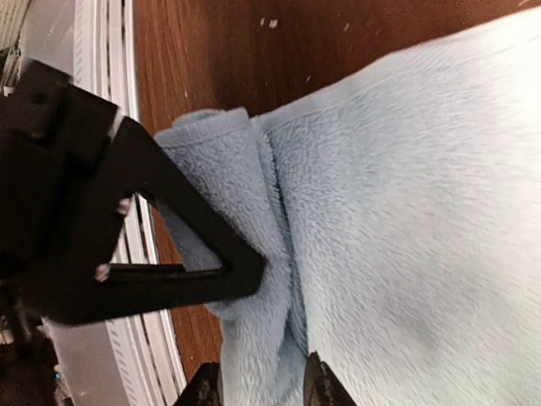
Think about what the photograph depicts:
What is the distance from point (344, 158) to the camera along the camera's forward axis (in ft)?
0.419

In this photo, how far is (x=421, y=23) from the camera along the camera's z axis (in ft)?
0.339

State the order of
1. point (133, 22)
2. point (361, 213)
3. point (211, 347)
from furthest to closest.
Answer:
point (133, 22) > point (211, 347) > point (361, 213)

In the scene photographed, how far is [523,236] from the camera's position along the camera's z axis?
0.090m

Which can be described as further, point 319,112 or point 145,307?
point 319,112

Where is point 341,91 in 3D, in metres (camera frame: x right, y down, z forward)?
(0.029, -0.044, 0.127)

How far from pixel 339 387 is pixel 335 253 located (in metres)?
0.063

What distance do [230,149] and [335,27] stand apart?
0.068 meters

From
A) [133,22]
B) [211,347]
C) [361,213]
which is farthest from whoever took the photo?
[133,22]

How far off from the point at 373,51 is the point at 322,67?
0.077 feet

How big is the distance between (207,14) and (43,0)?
0.500m

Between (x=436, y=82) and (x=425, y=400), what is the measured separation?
12.5 cm

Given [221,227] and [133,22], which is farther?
[133,22]

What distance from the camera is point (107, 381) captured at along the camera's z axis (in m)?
0.358

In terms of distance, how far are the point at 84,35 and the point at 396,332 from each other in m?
0.369

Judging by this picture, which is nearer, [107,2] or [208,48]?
[208,48]

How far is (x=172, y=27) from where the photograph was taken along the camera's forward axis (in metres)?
0.193

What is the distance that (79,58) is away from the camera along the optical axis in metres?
0.293

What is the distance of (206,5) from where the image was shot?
0.172 m

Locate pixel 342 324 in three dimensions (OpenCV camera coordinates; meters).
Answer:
(0.030, 0.049, 0.129)

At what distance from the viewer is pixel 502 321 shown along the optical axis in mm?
96

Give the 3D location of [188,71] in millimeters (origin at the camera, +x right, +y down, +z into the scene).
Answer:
(-49, -79, 187)

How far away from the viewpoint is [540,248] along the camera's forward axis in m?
0.086
